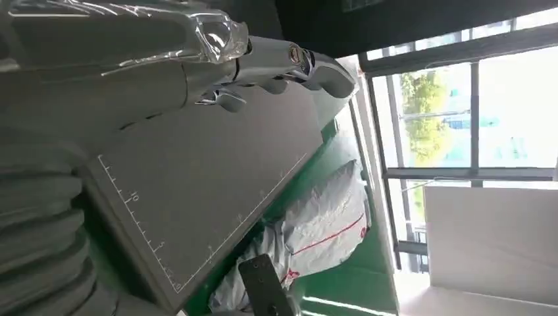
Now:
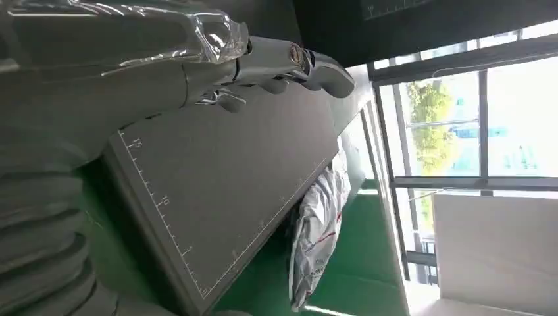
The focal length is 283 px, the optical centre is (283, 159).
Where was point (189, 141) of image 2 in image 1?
[161, 136]
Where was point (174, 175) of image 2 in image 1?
[144, 171]
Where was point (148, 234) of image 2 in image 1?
[117, 231]
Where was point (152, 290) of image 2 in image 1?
[125, 286]
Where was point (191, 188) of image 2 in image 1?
[163, 184]
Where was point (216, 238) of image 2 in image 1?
[191, 234]
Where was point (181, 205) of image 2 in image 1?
[153, 201]
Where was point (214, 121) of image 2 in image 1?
[187, 116]
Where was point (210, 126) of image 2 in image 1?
[184, 120]
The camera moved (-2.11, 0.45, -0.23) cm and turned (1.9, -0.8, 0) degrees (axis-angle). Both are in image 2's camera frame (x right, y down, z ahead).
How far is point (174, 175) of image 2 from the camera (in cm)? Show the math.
Match in image 1: (144, 171)
Lens distortion: small
Without the rotation = (144, 171) rotated by (-1.9, 0.8, 0) degrees = (149, 180)
Parallax in x = 149 − 174 = -25 px
Pixels from centre = 149 − 283 = -134 px
Depth = (focal length × move right − pixels from centre × move ahead) / parallax = (283 × (-2.11) − (-134) × (-0.23)) / (-25) = (-597.13 − 30.82) / (-25) = -627.95 / (-25) = 25.1 cm
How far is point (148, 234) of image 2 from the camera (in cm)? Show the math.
Match in image 1: (117, 231)
Lens distortion: small
Without the rotation = (117, 231) rotated by (-1.9, 0.8, 0) degrees = (121, 240)
Parallax in x = 121 − 148 = -27 px
Pixels from centre = 121 − 283 = -162 px
Depth = (focal length × move right − pixels from centre × move ahead) / parallax = (283 × (-2.11) − (-162) × (-0.23)) / (-27) = (-597.13 − 37.26) / (-27) = -634.39 / (-27) = 23.5 cm
